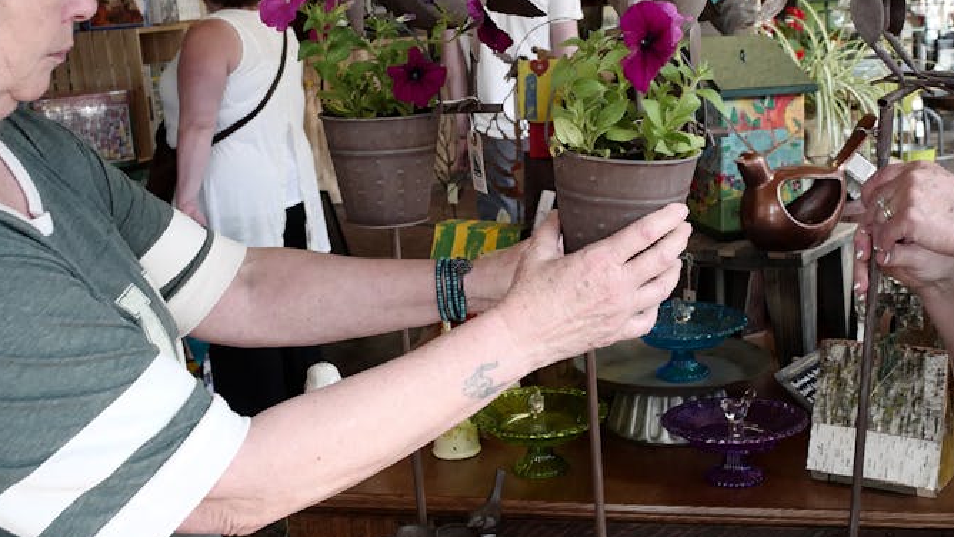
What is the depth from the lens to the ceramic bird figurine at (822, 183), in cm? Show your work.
Edges: (873, 115), (755, 247)
Real span across the view ≈ 20.2 cm
Span in the image = √((873 − 755)² + (247 − 115)²) = 177 px
Focal length ≈ 1220 px
Distance = focal length × real span ÷ span in the image = 1220 × 20.2 ÷ 177 = 139.2 cm
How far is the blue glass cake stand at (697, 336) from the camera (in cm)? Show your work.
Edges: (645, 335), (738, 335)
Real span across the view ≈ 15.4 cm
Span in the image = 738 − 645 = 93 px
Distance = focal length × real span ÷ span in the image = 1220 × 15.4 ÷ 93 = 202.0 cm
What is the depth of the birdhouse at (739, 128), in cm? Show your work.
Edges: (755, 33), (739, 235)
Real span across the view ≈ 35.6 cm
Span in the image = √((755 − 739)² + (235 − 33)²) = 203 px
Distance = focal length × real span ÷ span in the image = 1220 × 35.6 ÷ 203 = 214.0 cm
